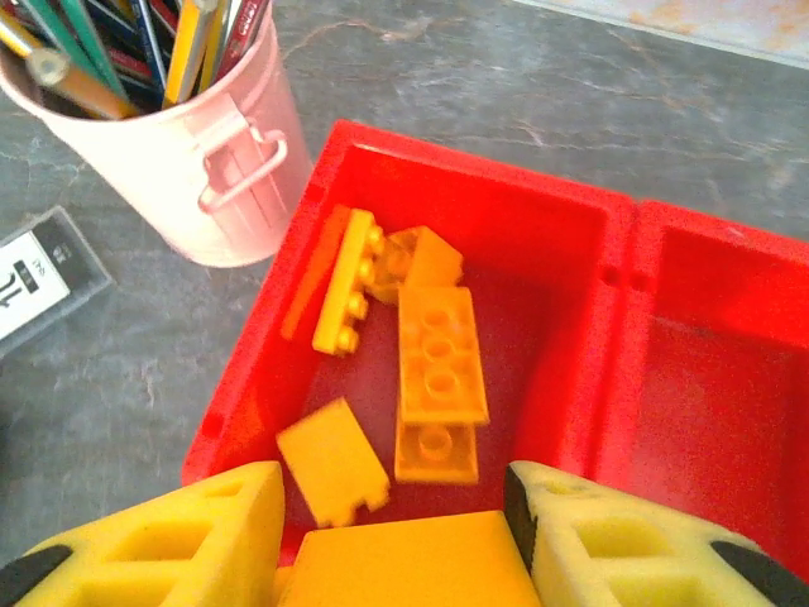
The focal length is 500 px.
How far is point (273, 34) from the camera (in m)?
0.186
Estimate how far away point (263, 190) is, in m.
0.217
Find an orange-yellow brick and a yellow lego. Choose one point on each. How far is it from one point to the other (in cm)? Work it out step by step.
Orange-yellow brick: at (439, 350), depth ≈ 20.0 cm
Yellow lego: at (333, 462), depth ≈ 19.6 cm
Offset across the image ≈ 6.1 cm
Depth offset = 20.0 − 19.6 = 0.4 cm
Total distance = √(offset across the image² + depth offset²) = √(6.1² + 0.4²) = 6.1 cm
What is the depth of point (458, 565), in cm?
7.6
